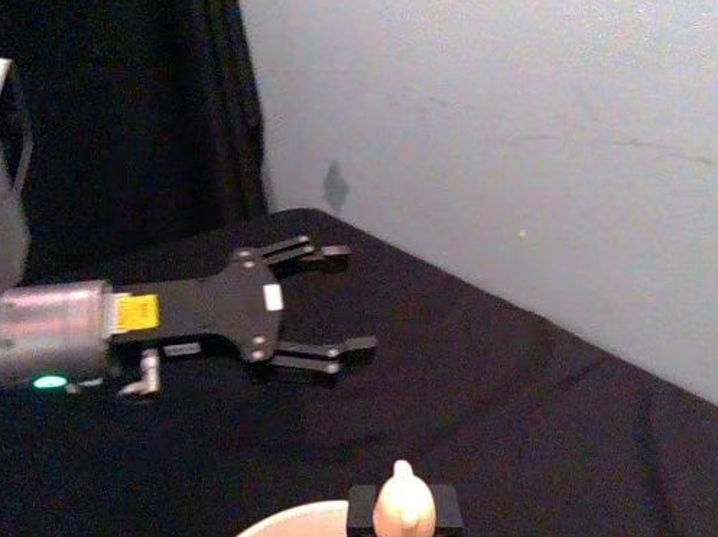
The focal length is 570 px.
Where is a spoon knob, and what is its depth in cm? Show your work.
Pixel: (402, 508)
Endpoints: (373, 508), (435, 508)
Apparent size = 435 − 373 = 62 px
Real size ≈ 1.5 cm
Depth = focal length × real size / apparent size = 570 × 1.5 / 62 = 13.8 cm
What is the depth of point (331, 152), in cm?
77.1
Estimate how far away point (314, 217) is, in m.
0.814
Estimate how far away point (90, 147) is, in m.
0.832
